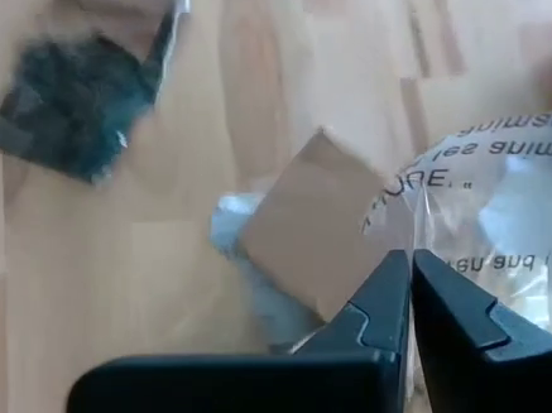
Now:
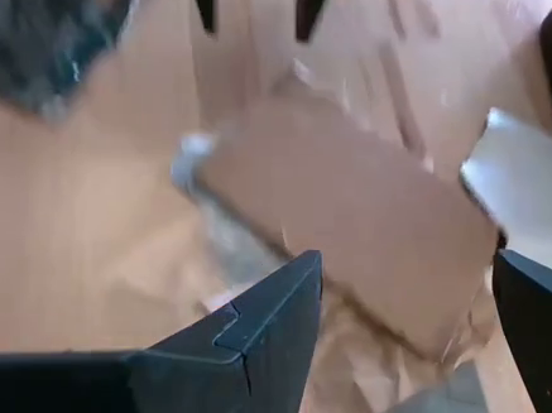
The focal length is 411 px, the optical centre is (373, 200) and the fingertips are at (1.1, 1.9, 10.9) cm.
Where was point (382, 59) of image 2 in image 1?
[404, 99]
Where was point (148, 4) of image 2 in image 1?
[180, 53]
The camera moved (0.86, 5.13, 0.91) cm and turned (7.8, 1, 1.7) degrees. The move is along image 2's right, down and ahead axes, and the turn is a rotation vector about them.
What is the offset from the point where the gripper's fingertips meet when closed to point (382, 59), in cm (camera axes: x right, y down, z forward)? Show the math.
In image 1: (404, 99)
Lens distortion: small
With the camera's turn undone = (404, 99) rotated by (-7.8, -1, -1.7) degrees = (394, 156)
Disparity in y = 156 - 59 = 97 px
Pixels from centre = 156 - 200 = -44 px
Depth = (focal length * move down - pixels from centre * move ahead) / disparity = (411 * 5.13 - (-44) * 0.91) / 97 = (2108.43 - (-40.04)) / 97 = 2148.47 / 97 = 22.1 cm
Right of the camera = (x - centre x) * depth / focal length = (382 - 373) * 22.1 / 411 = 0.5 cm
Down from the camera = (y - centre y) * depth / focal length = (59 - 200) * 22.1 / 411 = -7.6 cm
From the fingertips = (right, down, depth) - fingertips = (0.5, -7.6, 22.1) - (1.1, 1.9, 10.9) = (-0.6, -9.5, 11.2) cm
If I closed now, would that point be between the fingertips? no
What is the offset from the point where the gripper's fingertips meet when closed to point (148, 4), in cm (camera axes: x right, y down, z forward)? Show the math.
In image 1: (180, 53)
Lens distortion: small
With the camera's turn undone = (180, 53) rotated by (-7.8, -1, -1.7) degrees = (175, 118)
Disparity in y = 118 - 4 = 114 px
Pixels from centre = 118 - 200 = -82 px
Depth = (focal length * move down - pixels from centre * move ahead) / disparity = (411 * 5.13 - (-82) * 0.91) / 114 = (2108.43 - (-74.62)) / 114 = 2183.05 / 114 = 19.1 cm
Right of the camera: about -10.6 cm
Down from the camera: about -9.2 cm
From the fingertips = (right, down, depth) - fingertips = (-10.6, -9.2, 19.1) - (1.1, 1.9, 10.9) = (-11.7, -11.1, 8.2) cm
If I closed now, would that point be between the fingertips? no
